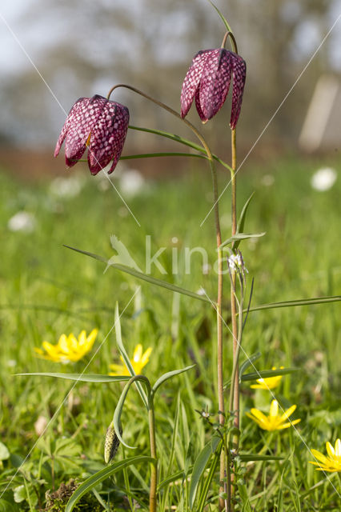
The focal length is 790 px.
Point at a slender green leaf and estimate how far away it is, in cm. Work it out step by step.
Position in the image: (144, 277)
Edges: (64, 245), (210, 302)
Apparent span = sqrt((210 - 64)^2 + (302 - 245)^2) = 157 px
True span: about 7.4 cm
Distance = focal length * true span / apparent span = 790 * 7.4 / 157 = 37.2 cm
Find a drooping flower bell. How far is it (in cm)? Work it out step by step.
Position in the image: (214, 83)
Edges: (200, 118), (230, 51)
Apparent span = sqrt((230 - 200)^2 + (118 - 51)^2) = 73 px
True span: about 3.4 cm
Distance = focal length * true span / apparent span = 790 * 3.4 / 73 = 36.8 cm
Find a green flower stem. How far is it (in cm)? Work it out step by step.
Position in the image: (219, 266)
Edges: (178, 113), (222, 506)
Apparent span = sqrt((222 - 178)^2 + (506 - 113)^2) = 395 px
True span: about 19.5 cm
Distance = focal length * true span / apparent span = 790 * 19.5 / 395 = 39.0 cm
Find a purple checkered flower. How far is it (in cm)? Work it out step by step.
Position in the image: (94, 133)
Edges: (71, 166), (112, 102)
Apparent span = sqrt((112 - 71)^2 + (166 - 102)^2) = 76 px
True span: about 3.6 cm
Distance = focal length * true span / apparent span = 790 * 3.6 / 76 = 37.4 cm
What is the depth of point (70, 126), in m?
0.38
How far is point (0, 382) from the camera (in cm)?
57.1
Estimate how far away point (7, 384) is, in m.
0.56
